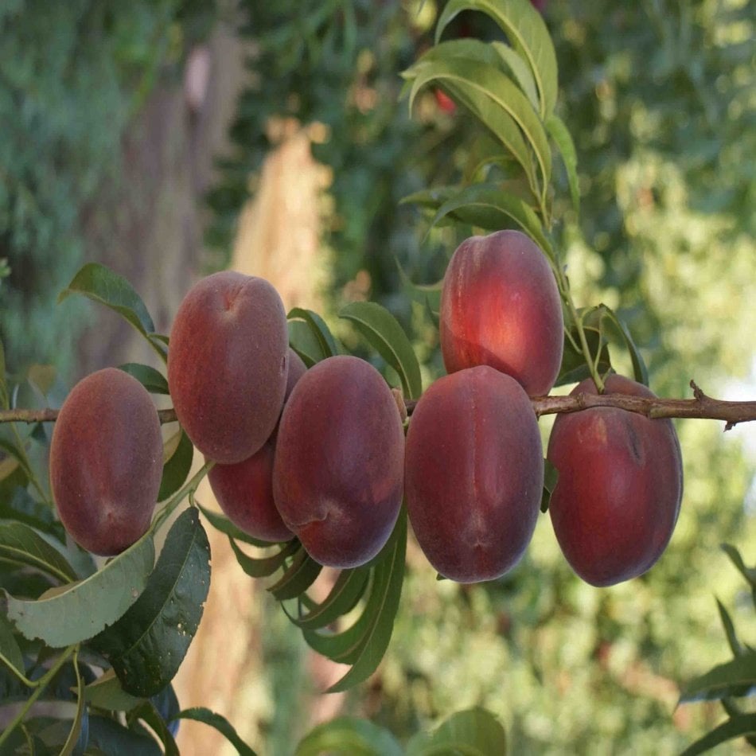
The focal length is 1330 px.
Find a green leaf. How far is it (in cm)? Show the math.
Pixel: (161, 612)
Edges: (126, 691), (198, 515)
Size in the image = √((198 − 126)² + (691 − 515)²) = 190 px
True size ≈ 7.5 cm
Depth = focal length × true size / size in the image = 1330 × 7.5 / 190 = 52.5 cm
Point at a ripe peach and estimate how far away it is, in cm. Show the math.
Pixel: (474, 473)
Edges: (471, 582), (477, 367)
Size in the image = √((477 − 471)² + (582 − 367)²) = 215 px
True size ≈ 8.4 cm
Depth = focal length × true size / size in the image = 1330 × 8.4 / 215 = 52.0 cm
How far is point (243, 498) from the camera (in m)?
0.566
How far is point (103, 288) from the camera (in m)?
0.575
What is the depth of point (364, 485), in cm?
52.1
